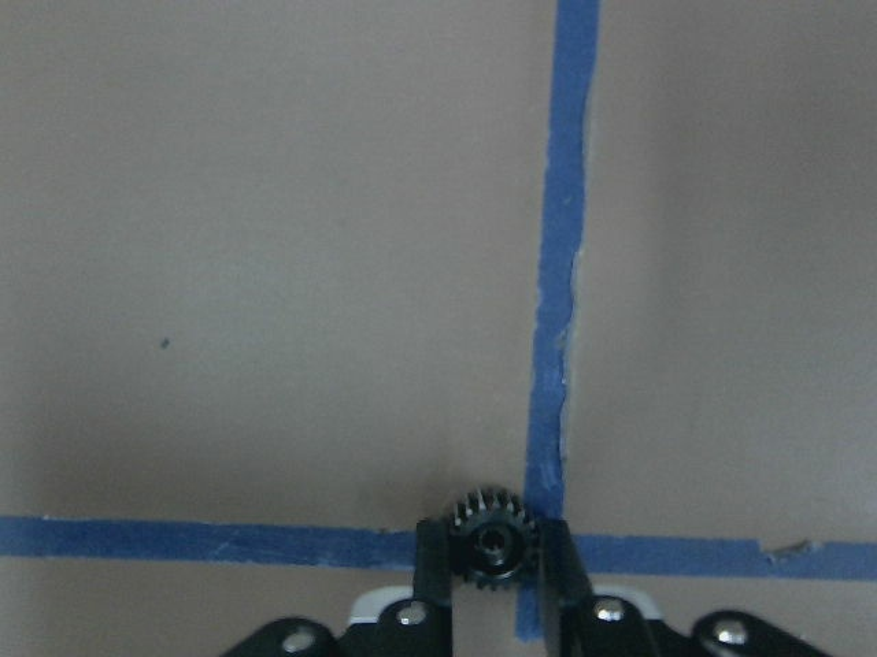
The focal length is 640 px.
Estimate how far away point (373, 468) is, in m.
0.156
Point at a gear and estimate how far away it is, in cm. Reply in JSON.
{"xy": [491, 527], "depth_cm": 15.1}
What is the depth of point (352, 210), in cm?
14.9
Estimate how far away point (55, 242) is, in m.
0.148
